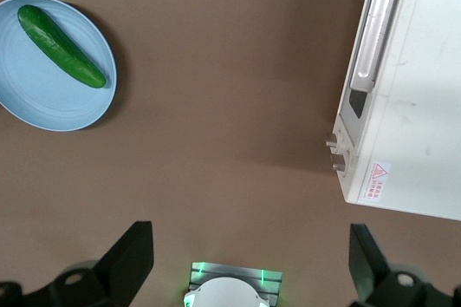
### Is the separation between the silver bar handle at (378, 29) and the tool tip below 0.1 m?
no

